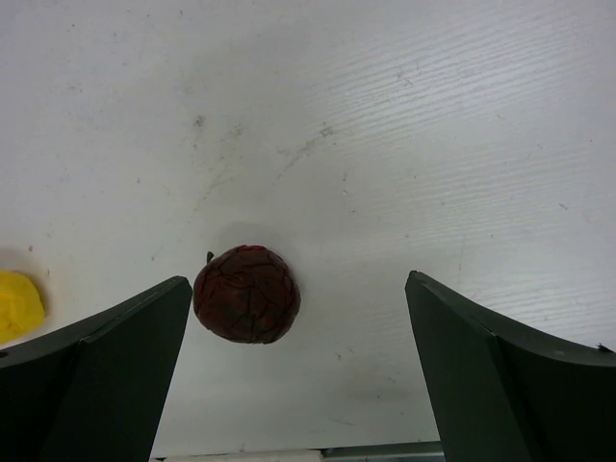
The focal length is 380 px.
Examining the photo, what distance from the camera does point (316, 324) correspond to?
28.5 cm

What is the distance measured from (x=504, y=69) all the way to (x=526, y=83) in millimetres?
15

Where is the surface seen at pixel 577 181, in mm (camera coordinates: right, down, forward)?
(167, -33, 234)

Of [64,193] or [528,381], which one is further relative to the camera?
[64,193]

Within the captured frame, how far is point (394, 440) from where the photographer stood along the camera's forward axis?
0.284 metres

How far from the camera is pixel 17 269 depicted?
13.42 inches

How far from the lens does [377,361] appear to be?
0.914 ft

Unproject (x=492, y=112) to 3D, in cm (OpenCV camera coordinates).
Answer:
(11.6, -7.8, 23.9)

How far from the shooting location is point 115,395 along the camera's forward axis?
0.310 feet

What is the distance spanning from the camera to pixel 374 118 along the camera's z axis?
0.255m

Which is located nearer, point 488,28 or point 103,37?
point 488,28

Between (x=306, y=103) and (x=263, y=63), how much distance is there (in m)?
0.043

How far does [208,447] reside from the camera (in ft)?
1.057

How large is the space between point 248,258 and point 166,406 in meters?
0.176

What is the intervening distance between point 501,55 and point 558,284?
0.495 feet

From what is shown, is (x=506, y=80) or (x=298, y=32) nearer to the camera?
(x=506, y=80)

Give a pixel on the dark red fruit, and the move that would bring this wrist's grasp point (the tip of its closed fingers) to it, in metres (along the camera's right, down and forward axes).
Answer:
(247,294), offset (-0.033, 0.017, 0.083)

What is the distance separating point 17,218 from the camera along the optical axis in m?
0.333
